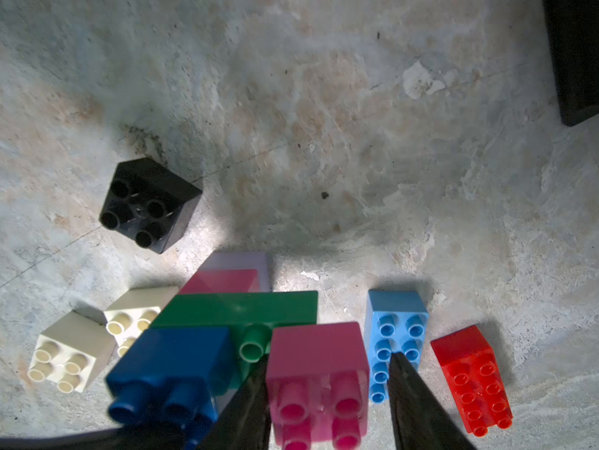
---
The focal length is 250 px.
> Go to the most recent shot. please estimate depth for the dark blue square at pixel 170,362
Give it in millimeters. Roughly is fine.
Its depth is about 86 mm.
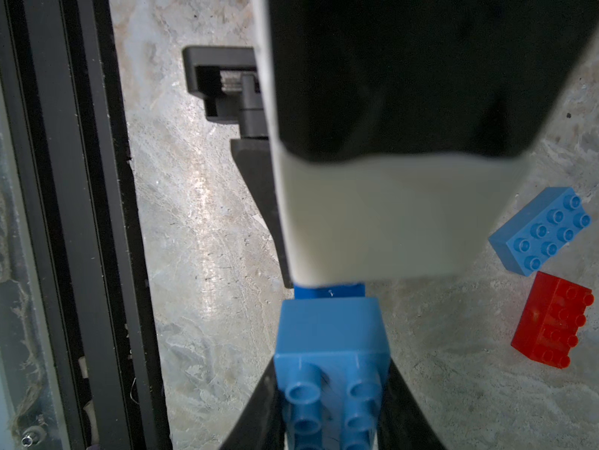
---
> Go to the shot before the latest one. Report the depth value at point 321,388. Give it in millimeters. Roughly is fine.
It's 75 mm away.
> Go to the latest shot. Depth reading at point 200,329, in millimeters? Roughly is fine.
Around 192 mm.
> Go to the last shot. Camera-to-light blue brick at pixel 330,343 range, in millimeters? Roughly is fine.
I'd say 74 mm.
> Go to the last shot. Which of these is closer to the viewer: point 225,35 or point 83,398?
Point 225,35 is closer.
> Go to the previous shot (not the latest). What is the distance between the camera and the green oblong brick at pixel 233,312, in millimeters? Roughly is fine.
Approximately 103 mm.
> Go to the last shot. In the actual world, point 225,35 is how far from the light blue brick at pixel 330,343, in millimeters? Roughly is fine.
Roughly 185 mm.
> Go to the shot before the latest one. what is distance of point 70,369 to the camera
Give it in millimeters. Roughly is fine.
I'd estimate 161 mm.
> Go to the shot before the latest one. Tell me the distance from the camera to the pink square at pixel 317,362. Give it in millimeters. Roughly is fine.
About 77 mm from the camera.
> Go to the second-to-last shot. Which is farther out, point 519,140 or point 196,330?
Point 519,140 is farther.
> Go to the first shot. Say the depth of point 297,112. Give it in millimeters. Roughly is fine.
122 mm or so.
